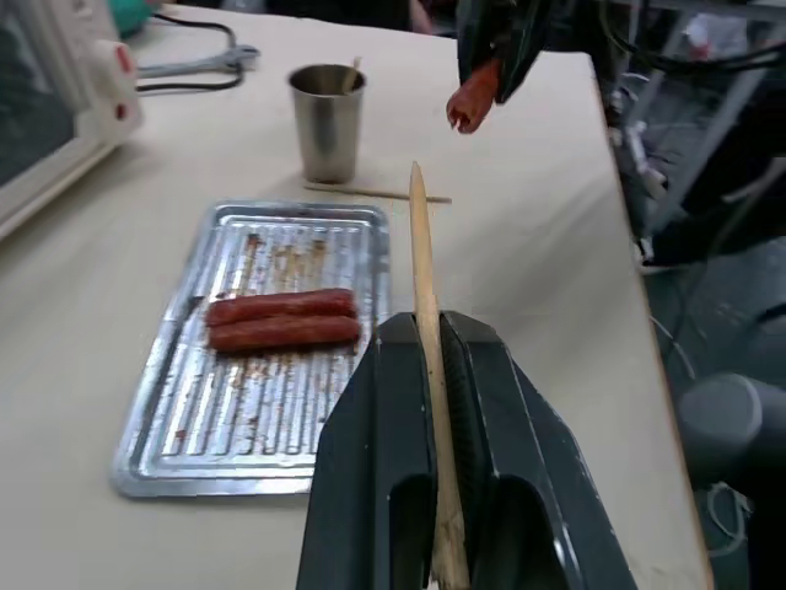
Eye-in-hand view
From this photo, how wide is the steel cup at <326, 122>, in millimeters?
Around 52 millimeters, I'd say.
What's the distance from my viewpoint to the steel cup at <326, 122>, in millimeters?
About 370 millimeters.
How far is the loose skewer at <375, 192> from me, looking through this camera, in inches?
Somewhere near 16.3 inches.
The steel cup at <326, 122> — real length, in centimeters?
9.8 centimeters or so.
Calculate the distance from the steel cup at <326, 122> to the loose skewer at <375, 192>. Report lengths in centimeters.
Around 7.2 centimeters, point to point.
